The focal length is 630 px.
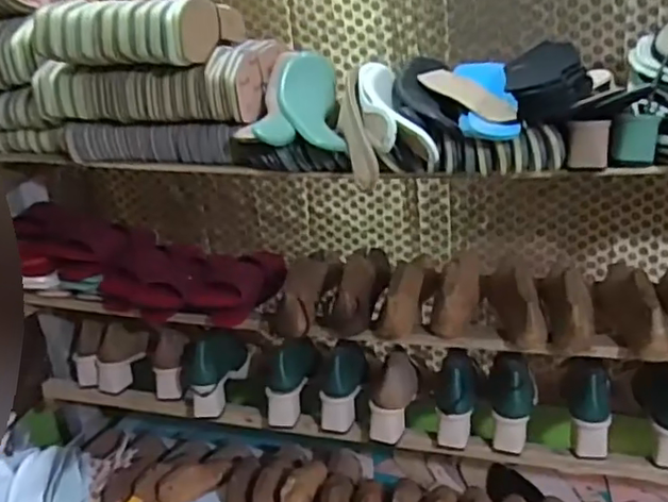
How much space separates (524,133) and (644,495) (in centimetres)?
82.4

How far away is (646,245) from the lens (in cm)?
113.7

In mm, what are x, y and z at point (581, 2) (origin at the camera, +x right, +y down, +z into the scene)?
(405, -407, 1034)

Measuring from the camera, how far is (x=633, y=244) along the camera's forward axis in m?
1.14

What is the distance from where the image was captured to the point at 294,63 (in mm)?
963

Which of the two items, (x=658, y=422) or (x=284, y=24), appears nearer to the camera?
(x=658, y=422)

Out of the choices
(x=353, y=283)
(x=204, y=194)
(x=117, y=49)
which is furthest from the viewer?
(x=204, y=194)

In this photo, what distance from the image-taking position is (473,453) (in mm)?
999

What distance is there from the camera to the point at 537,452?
0.98m

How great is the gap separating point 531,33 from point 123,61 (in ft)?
2.19

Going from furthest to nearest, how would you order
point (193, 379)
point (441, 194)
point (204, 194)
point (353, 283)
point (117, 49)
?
point (204, 194) > point (441, 194) > point (193, 379) > point (353, 283) > point (117, 49)

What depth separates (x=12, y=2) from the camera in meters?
0.94

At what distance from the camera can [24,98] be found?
97.1 centimetres

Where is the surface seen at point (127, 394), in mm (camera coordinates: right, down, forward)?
(-393, 271, 1197)

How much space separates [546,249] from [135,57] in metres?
0.79

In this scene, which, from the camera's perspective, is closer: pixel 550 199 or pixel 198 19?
pixel 198 19

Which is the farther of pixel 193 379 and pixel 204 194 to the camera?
pixel 204 194

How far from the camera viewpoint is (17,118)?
99.8cm

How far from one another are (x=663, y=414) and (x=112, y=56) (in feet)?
3.06

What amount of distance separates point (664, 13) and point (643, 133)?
0.38 m

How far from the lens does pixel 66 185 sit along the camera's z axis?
1.43 meters

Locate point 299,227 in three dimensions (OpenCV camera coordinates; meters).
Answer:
(-0.072, -0.050, 1.321)

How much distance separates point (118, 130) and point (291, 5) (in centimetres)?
42.7
